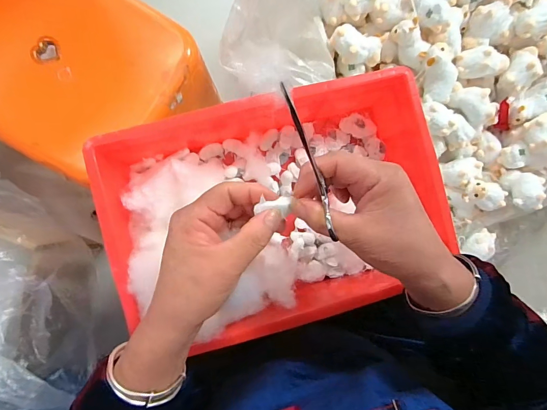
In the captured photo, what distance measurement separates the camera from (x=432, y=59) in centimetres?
71.7

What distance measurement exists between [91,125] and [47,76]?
100 millimetres

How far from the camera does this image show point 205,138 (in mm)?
437

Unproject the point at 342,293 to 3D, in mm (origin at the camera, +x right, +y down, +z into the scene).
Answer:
(90, 115, 436)

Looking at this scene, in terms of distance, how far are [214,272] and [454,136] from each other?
76.8cm

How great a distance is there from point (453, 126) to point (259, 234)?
2.227 ft

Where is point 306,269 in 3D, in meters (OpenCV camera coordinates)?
(0.040, 0.078, 0.400)

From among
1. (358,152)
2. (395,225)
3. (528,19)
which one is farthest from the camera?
(528,19)

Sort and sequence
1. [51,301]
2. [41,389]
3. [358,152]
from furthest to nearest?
[51,301] → [41,389] → [358,152]

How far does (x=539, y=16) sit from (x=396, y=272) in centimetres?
86.5

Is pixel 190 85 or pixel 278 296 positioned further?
pixel 190 85

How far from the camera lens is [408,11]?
2.503ft

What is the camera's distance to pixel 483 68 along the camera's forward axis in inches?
29.84

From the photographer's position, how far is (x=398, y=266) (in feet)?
0.810

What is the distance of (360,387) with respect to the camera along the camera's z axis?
304mm

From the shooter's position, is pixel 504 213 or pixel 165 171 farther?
pixel 504 213

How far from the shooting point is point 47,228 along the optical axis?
608mm

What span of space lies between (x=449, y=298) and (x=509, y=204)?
0.711 metres

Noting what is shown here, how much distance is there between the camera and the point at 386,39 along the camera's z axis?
0.785 meters

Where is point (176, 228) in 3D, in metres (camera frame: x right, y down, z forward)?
(-0.072, 0.018, 0.252)

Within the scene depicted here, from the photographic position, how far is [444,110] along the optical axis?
0.759m

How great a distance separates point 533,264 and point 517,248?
71mm

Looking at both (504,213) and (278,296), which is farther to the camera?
(504,213)
